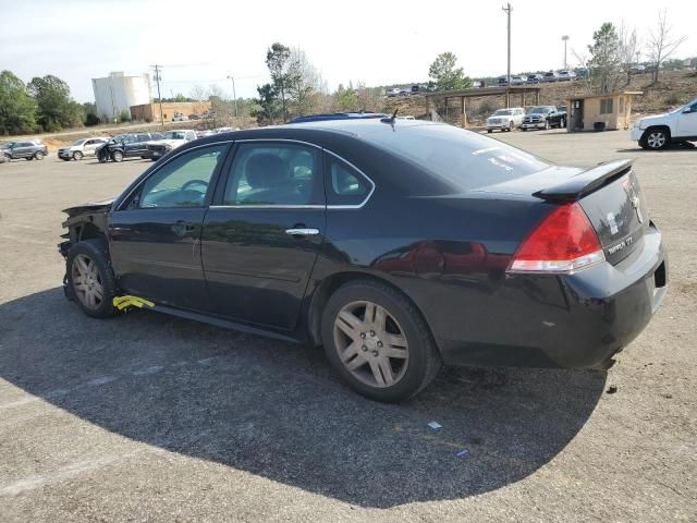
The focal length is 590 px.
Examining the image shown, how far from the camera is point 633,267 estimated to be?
311cm

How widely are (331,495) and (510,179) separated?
2031mm

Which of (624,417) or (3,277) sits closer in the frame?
(624,417)

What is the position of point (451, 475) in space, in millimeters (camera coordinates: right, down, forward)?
(485, 1008, 2791)

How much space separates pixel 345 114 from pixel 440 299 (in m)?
2.12

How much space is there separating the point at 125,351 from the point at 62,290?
2445 millimetres

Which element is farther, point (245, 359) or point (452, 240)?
point (245, 359)

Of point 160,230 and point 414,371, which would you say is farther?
point 160,230

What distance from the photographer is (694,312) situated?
4645 millimetres

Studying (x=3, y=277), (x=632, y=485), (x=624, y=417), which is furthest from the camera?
(x=3, y=277)

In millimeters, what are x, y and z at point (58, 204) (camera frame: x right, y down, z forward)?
(-7435, -1465, 15172)

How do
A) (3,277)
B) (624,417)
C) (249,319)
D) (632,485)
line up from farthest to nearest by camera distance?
(3,277)
(249,319)
(624,417)
(632,485)

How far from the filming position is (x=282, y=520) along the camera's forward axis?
100 inches

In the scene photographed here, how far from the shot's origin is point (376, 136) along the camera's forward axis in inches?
147

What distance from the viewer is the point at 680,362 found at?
150 inches

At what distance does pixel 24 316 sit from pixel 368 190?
4.03 metres

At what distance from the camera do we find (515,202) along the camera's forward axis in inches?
117

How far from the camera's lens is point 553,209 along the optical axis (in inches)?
113

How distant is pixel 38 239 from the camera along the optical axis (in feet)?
33.2

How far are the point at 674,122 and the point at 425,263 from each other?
1886 cm

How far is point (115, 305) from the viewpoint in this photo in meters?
5.05

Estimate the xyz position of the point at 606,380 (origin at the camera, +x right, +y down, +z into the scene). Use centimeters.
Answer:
(158, 73, 363)

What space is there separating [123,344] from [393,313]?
2.53m
